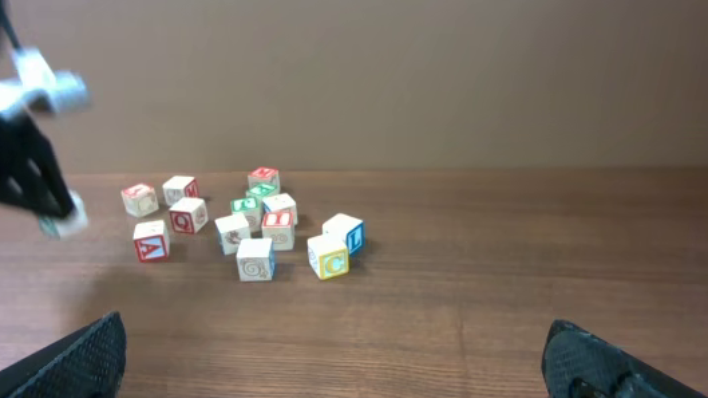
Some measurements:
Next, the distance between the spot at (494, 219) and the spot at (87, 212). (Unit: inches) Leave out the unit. 19.8
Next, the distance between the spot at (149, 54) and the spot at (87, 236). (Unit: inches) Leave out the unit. 10.1
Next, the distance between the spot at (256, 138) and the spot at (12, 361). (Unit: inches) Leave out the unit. 15.1
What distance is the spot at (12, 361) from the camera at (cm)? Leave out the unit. 32.8
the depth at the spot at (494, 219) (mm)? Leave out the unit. 502
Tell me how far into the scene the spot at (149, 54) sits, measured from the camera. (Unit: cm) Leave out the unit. 57.0
